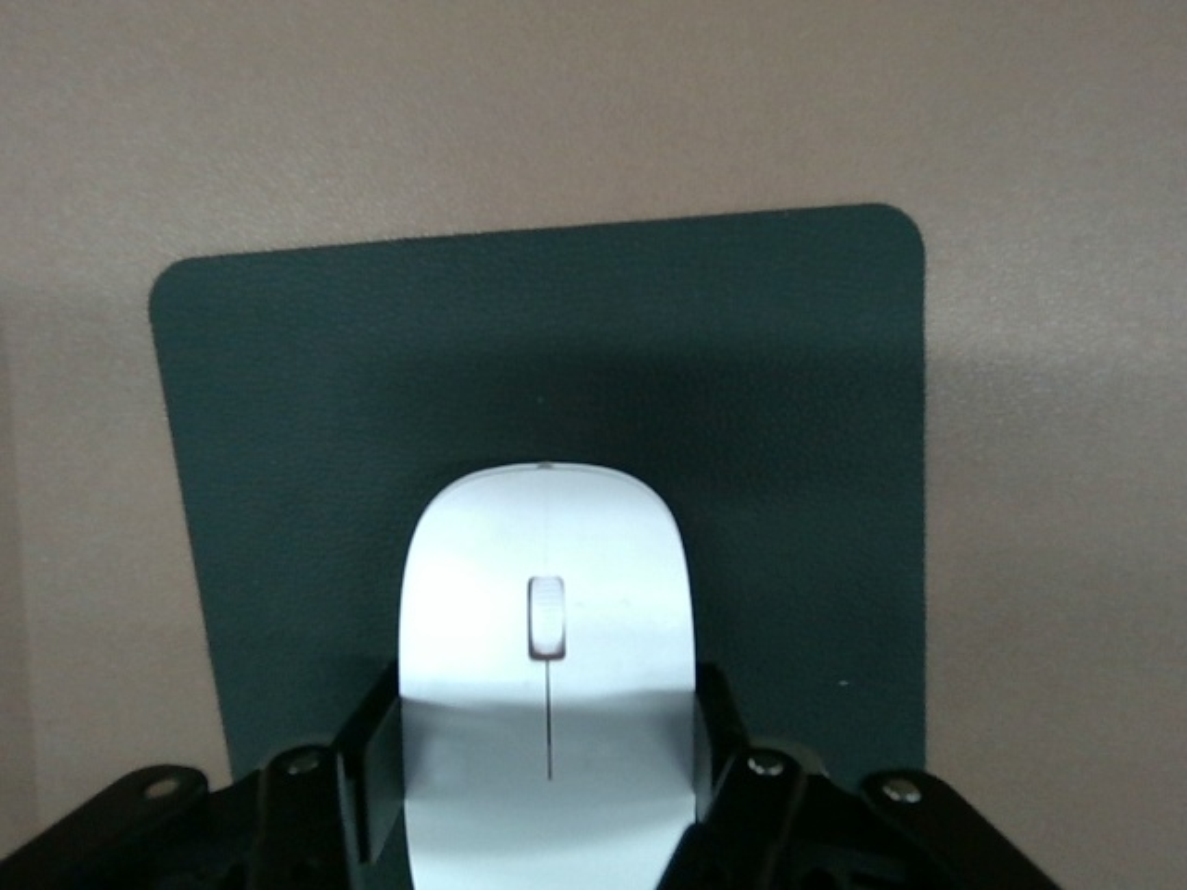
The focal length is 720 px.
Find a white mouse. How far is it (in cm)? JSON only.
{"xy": [549, 657], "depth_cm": 14.3}
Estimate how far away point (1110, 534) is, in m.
0.17
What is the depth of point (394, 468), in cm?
15.7
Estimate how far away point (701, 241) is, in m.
0.15
